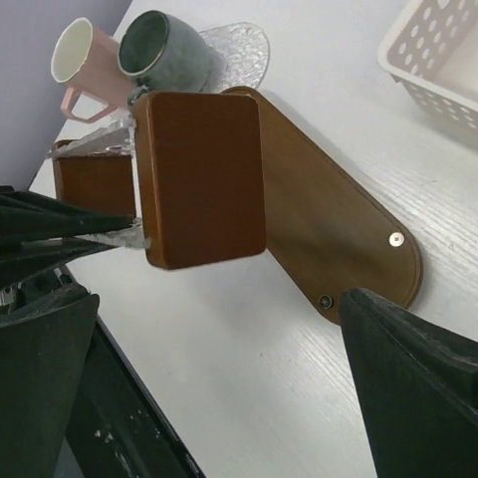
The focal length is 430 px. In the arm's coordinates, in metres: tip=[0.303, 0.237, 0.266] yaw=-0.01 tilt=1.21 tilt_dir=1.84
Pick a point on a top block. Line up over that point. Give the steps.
Top block: pixel (200, 179)
Going straight down, the gripper lands at: (404, 323)
Error right in the image ≈ -0.026 m
Error up in the image ≈ 0.053 m
Image right, in the arm's axes = (cos(yaw), sin(yaw)) = (cos(-0.01), sin(-0.01)) = (1.000, -0.010)
Image up, in the arm's axes = (-sin(yaw), cos(yaw)) = (0.010, 1.000)
Move = error right · image right + error up · image up = -0.026 · (1.000, -0.010) + 0.053 · (0.010, 1.000) = (-0.025, 0.053) m
New position = tip + move = (0.303, 0.237) + (-0.025, 0.053) = (0.278, 0.290) m
Distance to move = √((-0.025)² + 0.053²) = 0.059 m
Already lined up (within 0.02 m)? 0.059 ≥ 0.02, so no
